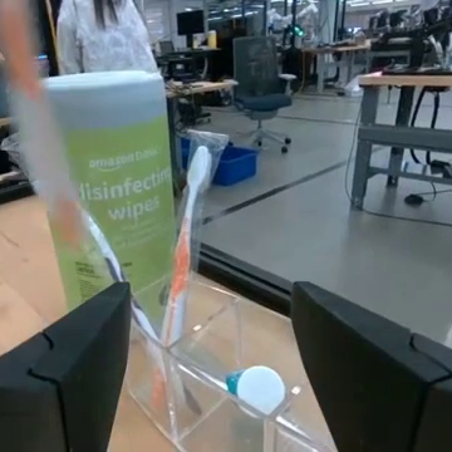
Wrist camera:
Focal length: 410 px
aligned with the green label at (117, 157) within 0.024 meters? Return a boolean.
false
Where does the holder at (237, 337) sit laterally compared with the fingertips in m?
right by 0.046
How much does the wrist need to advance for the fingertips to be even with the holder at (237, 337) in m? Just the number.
0.197
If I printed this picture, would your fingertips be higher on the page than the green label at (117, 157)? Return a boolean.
false
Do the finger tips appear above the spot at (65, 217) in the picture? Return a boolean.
false
